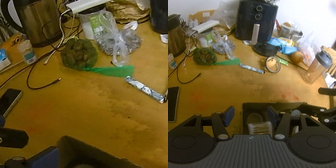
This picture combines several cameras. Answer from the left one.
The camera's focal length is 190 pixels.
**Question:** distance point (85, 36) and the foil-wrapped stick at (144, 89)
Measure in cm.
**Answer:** 36.7 centimeters.

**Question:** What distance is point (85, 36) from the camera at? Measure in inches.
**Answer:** 28.1 inches.

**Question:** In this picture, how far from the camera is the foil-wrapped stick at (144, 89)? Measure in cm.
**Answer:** 42.8 centimeters.

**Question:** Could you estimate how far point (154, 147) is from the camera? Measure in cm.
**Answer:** 32.7 centimeters.

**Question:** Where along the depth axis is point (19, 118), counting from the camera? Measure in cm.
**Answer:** 49.7 centimeters.

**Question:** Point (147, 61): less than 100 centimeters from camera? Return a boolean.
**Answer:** True

